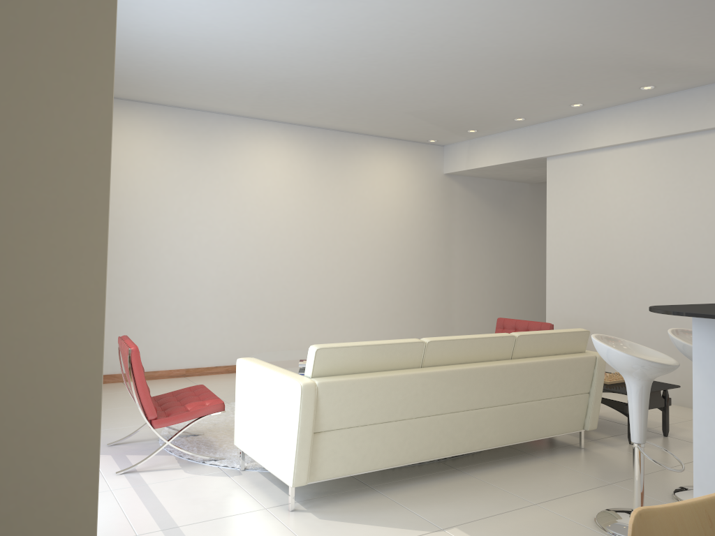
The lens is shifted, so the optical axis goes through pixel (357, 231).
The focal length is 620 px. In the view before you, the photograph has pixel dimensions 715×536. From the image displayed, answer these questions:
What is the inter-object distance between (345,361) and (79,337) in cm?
233

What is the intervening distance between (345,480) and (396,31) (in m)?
3.29

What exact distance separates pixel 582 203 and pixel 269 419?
5099 millimetres

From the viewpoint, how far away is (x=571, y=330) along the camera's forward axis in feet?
15.0

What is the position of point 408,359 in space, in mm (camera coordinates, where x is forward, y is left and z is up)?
(3808, -316, -791)

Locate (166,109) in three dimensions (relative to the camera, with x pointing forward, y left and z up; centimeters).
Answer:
(727, 225, 144)

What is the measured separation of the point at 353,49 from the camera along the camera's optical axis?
5.23 meters

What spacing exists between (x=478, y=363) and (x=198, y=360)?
14.2ft

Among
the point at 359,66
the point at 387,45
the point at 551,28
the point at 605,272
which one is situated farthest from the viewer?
the point at 605,272

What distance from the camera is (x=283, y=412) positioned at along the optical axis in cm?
350

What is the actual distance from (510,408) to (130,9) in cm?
391

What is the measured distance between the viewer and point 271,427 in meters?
3.63

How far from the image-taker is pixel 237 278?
766cm

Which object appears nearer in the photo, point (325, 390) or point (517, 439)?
point (325, 390)

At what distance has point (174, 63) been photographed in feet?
18.7

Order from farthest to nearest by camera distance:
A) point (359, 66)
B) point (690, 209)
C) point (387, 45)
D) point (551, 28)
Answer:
point (690, 209) → point (359, 66) → point (387, 45) → point (551, 28)

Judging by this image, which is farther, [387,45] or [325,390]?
[387,45]

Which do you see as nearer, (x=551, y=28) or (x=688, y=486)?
(x=688, y=486)

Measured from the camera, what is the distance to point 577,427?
183 inches

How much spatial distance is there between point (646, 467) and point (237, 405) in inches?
113

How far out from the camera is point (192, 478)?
12.9 feet

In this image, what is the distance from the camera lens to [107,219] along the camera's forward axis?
140cm

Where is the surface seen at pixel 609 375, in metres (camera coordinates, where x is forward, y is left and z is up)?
(5.22, -2.13, -1.21)
